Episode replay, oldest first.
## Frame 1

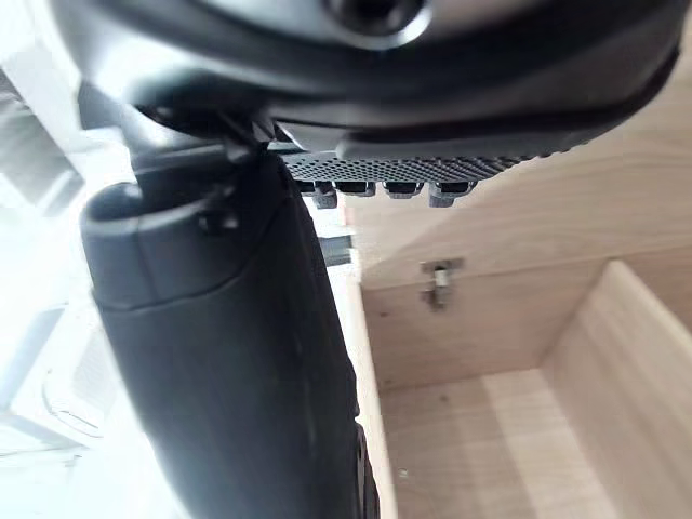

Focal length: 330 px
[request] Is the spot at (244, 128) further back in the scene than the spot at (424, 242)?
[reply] Nope
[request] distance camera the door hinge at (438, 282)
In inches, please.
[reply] 17.0 in
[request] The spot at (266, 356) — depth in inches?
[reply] 2.5 in
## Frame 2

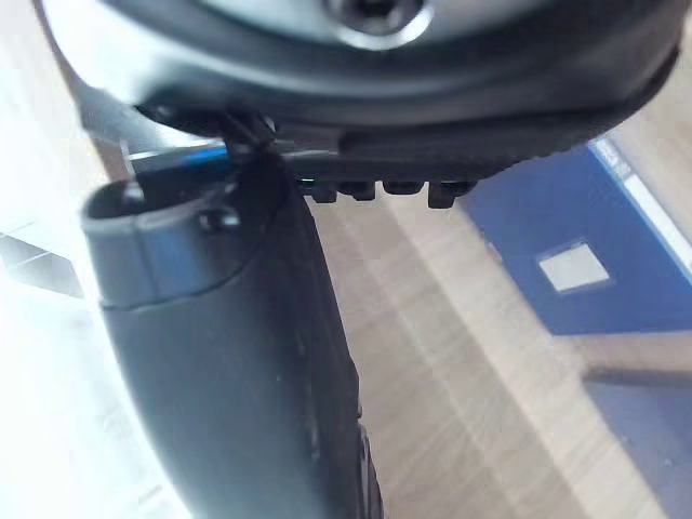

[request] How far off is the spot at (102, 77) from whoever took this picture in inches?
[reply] 1.9 in
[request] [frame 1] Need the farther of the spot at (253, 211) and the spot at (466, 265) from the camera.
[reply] The spot at (466, 265)
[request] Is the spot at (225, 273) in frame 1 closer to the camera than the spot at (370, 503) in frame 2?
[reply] Yep
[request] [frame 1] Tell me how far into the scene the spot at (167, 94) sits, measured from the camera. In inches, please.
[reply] 2.0 in
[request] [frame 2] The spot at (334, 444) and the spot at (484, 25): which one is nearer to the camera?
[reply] The spot at (484, 25)
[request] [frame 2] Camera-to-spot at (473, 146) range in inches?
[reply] 2.4 in
